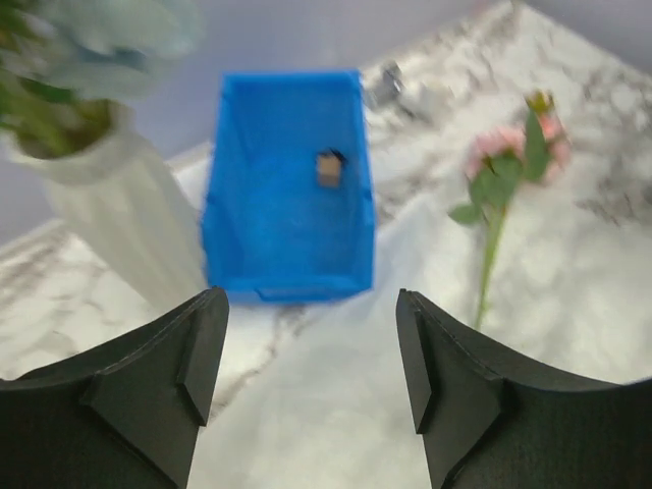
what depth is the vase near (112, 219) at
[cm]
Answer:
I'd estimate 25.6 cm.
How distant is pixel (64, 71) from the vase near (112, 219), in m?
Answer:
About 0.102 m, straight-line.
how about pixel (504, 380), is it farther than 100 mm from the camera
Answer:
nope
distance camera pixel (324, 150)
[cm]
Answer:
It's roughly 51.9 cm from the lens.
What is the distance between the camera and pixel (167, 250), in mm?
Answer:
Approximately 308 mm.
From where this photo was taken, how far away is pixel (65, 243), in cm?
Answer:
46.1 cm, roughly.
